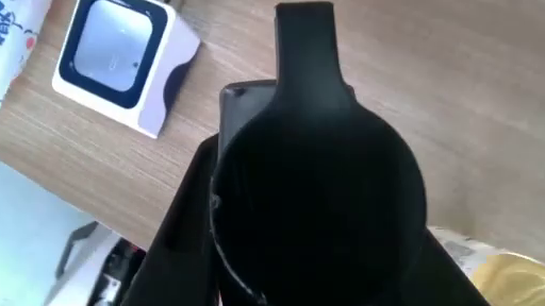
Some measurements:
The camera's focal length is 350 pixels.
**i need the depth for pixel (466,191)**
Pixel (466,191) sits about 298 mm away.

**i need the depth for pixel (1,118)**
Pixel (1,118) sits about 353 mm away.

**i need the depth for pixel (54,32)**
Pixel (54,32) sits about 357 mm away.

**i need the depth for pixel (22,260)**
Pixel (22,260) sits about 1140 mm away.

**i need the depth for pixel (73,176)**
Pixel (73,176) sits about 337 mm away.

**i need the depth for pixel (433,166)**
Pixel (433,166) sits about 303 mm away.

